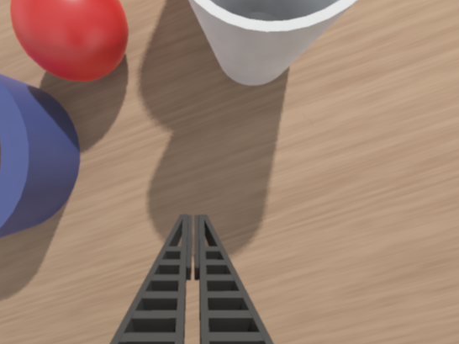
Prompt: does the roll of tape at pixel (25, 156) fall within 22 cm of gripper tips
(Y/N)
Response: Y

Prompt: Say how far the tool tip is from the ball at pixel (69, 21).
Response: approx. 11.4 cm

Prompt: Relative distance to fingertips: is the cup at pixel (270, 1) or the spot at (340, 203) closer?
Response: the spot at (340, 203)

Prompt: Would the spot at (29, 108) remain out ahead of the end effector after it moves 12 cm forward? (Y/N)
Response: N

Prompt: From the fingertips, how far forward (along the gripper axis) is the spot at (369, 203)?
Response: approx. 5.3 cm

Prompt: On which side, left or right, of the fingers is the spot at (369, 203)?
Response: right

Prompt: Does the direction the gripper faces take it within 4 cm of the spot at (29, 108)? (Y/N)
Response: N

